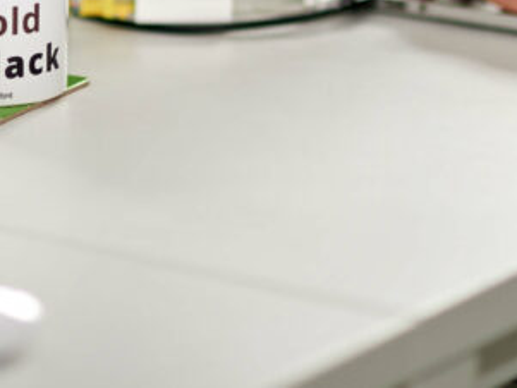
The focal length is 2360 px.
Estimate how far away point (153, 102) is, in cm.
106.9
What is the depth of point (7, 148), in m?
1.012
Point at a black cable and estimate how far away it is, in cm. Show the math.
Location: (241, 26)
Opposite edges: (79, 16), (375, 2)
Span in pixels = √((375 - 79)² + (16 - 2)²) = 296 px
Real span ≈ 15.0 cm
Distance from the camera = focal length × real span / span in pixels = 2360 × 15.0 / 296 = 119.6 cm
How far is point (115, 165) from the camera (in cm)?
99.6
